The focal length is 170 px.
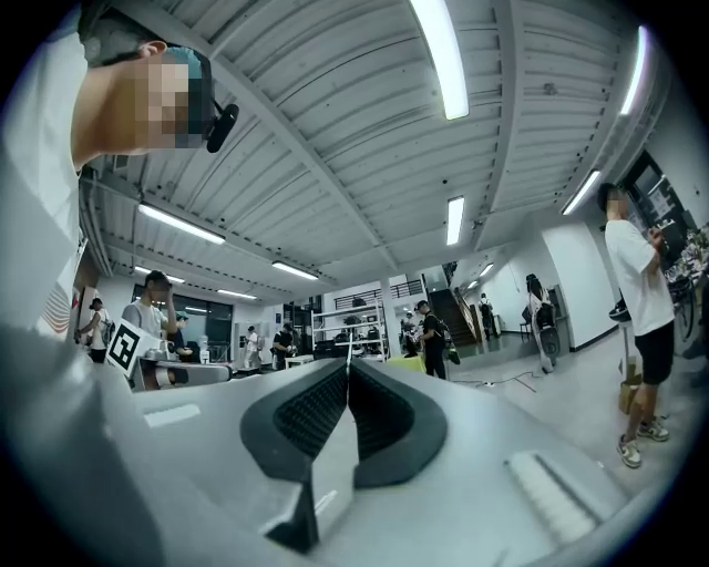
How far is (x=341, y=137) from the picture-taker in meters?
1.376

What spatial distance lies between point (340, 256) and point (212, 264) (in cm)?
310.0

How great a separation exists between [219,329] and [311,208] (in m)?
5.721

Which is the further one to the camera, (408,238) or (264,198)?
(408,238)

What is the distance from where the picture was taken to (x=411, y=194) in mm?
2183

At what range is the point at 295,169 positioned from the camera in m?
1.660

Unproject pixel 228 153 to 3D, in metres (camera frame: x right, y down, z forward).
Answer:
(-1.290, -1.327, 1.271)

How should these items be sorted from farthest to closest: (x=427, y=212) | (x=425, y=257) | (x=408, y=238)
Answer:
1. (x=425, y=257)
2. (x=408, y=238)
3. (x=427, y=212)

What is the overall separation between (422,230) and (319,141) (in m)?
2.442

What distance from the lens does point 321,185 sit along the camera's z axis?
192.8 cm

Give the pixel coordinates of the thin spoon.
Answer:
(349,353)

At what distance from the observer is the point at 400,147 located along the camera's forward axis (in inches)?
59.64

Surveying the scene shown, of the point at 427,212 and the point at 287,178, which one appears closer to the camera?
the point at 287,178

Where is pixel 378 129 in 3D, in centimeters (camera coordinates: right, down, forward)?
(25.5, -147.8, 130.9)

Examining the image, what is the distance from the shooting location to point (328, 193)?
81.25 inches

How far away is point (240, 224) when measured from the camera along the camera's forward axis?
234.1cm

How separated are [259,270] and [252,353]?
255.2cm

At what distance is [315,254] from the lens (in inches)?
139.37
